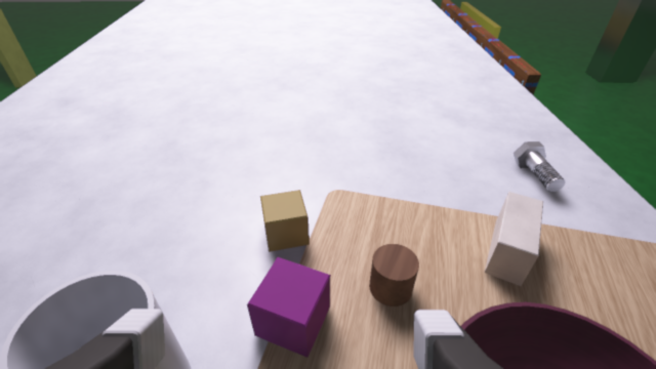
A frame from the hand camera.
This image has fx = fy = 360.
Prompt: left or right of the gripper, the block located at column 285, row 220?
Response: Left.

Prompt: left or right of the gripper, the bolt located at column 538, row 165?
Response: Right.

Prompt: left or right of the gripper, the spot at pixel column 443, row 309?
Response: Right.

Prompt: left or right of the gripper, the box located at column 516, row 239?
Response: Right.

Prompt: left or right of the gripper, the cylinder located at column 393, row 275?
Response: Right.

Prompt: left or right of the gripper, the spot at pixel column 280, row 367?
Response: Left.

